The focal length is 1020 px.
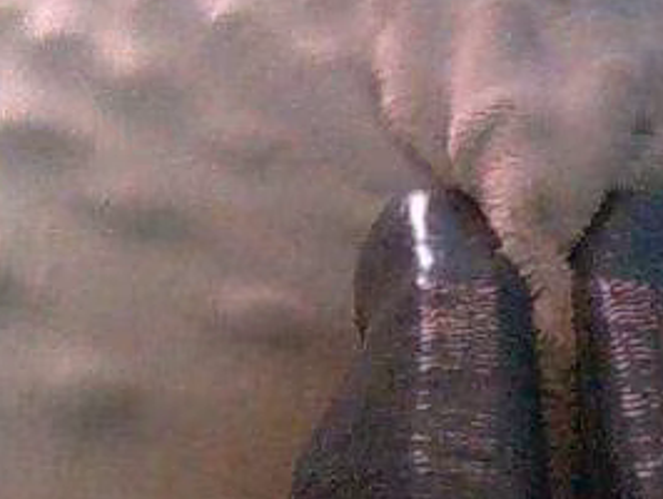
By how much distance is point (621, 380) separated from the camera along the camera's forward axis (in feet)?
0.220

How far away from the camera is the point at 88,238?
0.356ft

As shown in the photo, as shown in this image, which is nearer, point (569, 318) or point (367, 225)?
point (569, 318)

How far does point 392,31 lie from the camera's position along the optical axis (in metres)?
0.130

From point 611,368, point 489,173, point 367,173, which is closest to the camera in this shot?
point 611,368

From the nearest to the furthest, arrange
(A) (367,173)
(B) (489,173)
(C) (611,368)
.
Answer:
1. (C) (611,368)
2. (B) (489,173)
3. (A) (367,173)

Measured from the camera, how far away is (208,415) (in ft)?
0.296

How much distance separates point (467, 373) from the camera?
0.067 metres

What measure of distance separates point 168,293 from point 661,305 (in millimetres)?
49

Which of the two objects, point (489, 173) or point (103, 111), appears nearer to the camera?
point (489, 173)

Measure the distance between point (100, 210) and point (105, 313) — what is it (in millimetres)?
17

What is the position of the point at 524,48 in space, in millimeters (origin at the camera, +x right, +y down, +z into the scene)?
(23, -23, 115)

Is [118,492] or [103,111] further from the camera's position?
[103,111]

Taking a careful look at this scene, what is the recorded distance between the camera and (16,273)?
10.5 cm

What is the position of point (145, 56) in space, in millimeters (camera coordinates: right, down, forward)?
(-25, -26, 139)

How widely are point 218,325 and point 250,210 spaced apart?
0.018 metres

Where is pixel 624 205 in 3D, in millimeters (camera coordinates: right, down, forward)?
(26, -4, 89)

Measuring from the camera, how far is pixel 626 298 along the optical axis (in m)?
0.074

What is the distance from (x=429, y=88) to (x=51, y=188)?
0.043 meters

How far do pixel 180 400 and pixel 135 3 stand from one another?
0.261 ft

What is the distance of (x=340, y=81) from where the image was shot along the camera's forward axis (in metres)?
0.129

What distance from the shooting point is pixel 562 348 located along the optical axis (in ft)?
0.254

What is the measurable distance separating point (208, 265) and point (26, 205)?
0.022 meters
